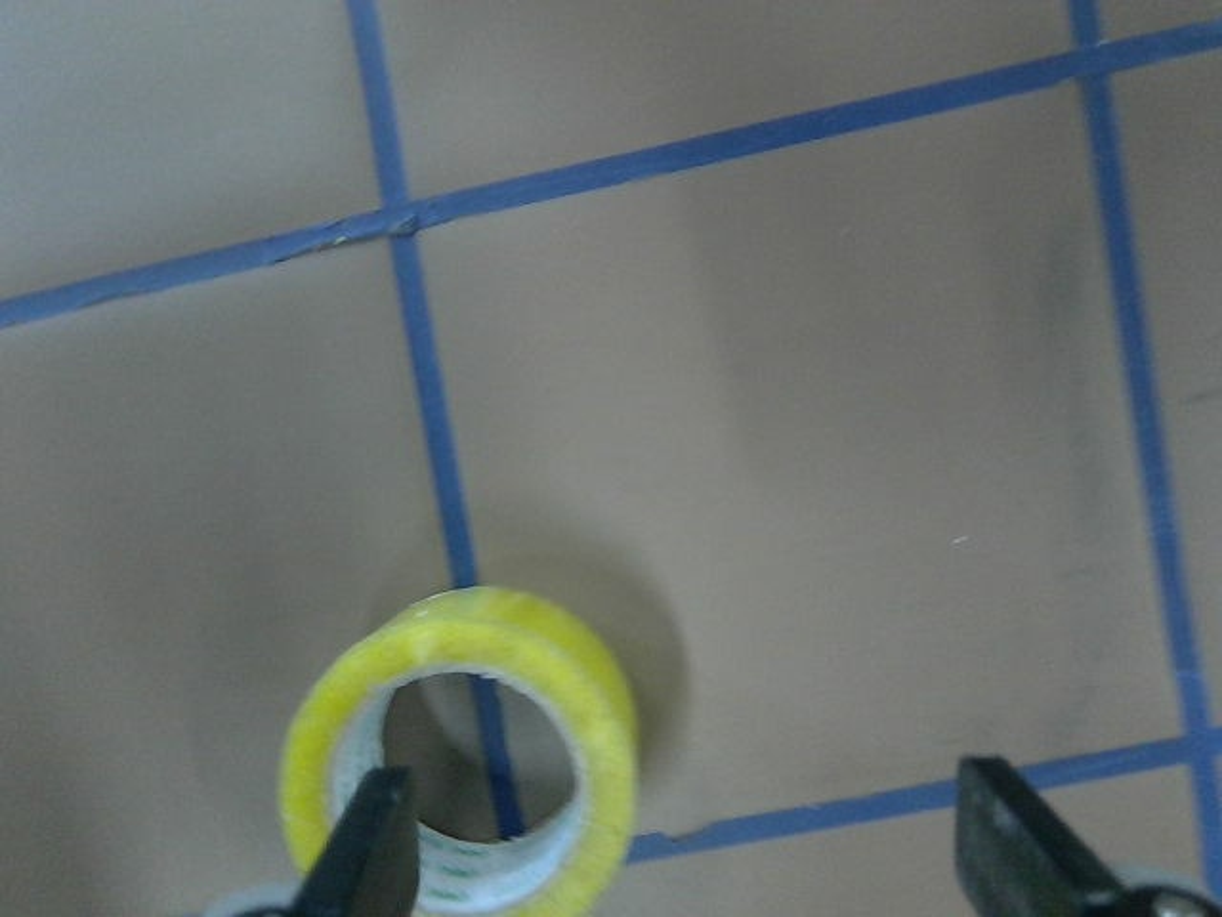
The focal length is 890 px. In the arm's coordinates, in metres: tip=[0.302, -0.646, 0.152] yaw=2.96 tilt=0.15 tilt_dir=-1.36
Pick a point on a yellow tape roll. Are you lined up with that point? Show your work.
Yellow tape roll: at (506, 635)
Where the gripper would land: (675, 631)
Gap right in the picture ≈ -0.051 m
Gap up in the picture ≈ 0.008 m
Picture right, in the arm's axes = (cos(yaw), sin(yaw)) = (cos(2.96), sin(2.96)) = (-0.984, 0.181)
Picture up, in the arm's axes = (-sin(yaw), cos(yaw)) = (-0.181, -0.984)
Move = gap right × picture right + gap up × picture up = -0.051 × (-0.984, 0.181) + 0.008 × (-0.181, -0.984) = (0.049, -0.017) m
Goal = tip + move = (0.302, -0.646) + (0.049, -0.017) = (0.351, -0.663) m
Distance to move = √(0.049² + (-0.017)²) = 0.052 m
Lined up (within 0.02 m)? 0.052 ≥ 0.02, so no
